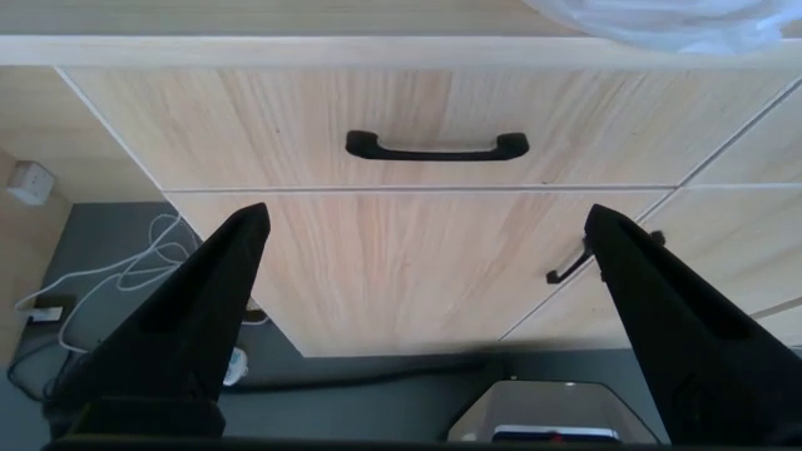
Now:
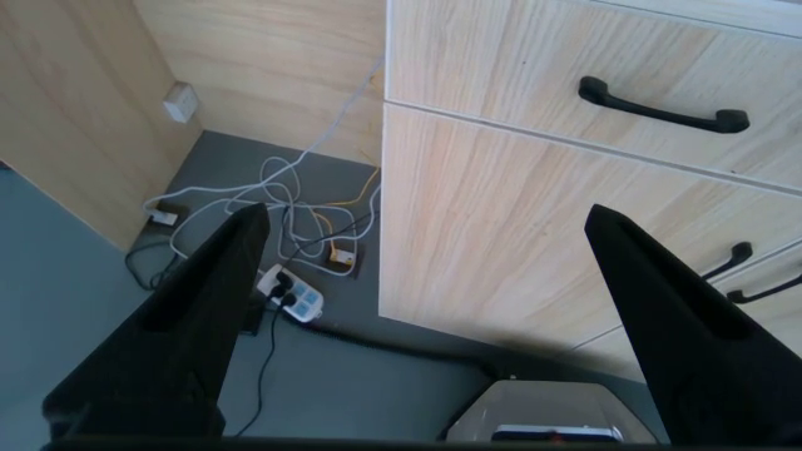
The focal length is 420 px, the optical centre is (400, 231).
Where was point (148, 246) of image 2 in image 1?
[33, 351]
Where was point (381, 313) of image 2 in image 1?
[306, 355]
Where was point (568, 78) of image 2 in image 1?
[332, 136]
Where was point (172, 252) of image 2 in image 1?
[64, 350]
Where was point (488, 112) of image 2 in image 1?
[275, 180]
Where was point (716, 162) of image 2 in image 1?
[524, 178]
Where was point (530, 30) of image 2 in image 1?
[261, 102]
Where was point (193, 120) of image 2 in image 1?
[54, 198]
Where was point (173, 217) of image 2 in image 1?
[58, 310]
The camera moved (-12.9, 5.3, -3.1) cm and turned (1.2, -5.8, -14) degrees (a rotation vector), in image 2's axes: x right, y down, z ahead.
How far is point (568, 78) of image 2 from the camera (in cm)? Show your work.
Match in image 1: (332, 136)
Lens distortion: small
Corrected for the turn = (332, 136) rotated by (-1.2, 5.8, 14) degrees = (398, 138)
Parallax in x = 398 - 568 = -170 px
Pixels from centre = 398 - 400 = -2 px
Depth = (focal length * move right - pixels from centre * move ahead) / parallax = (420 * (-12.9) - (-2) * (-3.1)) / (-170) = (-5418 - 6.2) / (-170) = -5424.2 / (-170) = 31.9 cm
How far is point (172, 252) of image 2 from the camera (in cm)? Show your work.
Match in image 1: (64, 350)
Lens distortion: small
Corrected for the turn = (64, 350) rotated by (-1.2, 5.8, 14) degrees = (109, 276)
Parallax in x = 109 - 172 = -63 px
Pixels from centre = 109 - 400 = -291 px
Depth = (focal length * move right - pixels from centre * move ahead) / parallax = (420 * (-12.9) - (-291) * (-3.1)) / (-63) = (-5418 - 902.1) / (-63) = -6320.1 / (-63) = 100.3 cm
